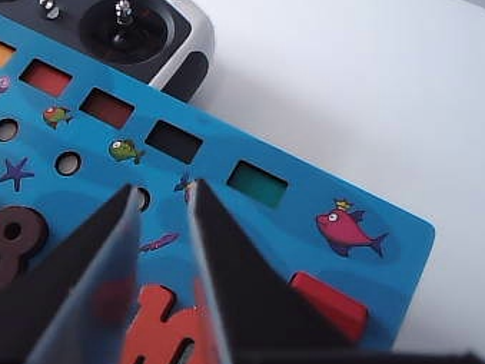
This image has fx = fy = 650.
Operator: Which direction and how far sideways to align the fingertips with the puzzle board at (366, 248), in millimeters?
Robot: right 79 millimeters
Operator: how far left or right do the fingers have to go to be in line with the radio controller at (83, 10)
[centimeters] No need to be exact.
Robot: left 6 centimeters
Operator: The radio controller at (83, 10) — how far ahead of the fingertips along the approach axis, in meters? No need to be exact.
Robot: about 0.25 meters
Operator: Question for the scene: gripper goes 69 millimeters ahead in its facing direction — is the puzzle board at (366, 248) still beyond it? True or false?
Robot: true
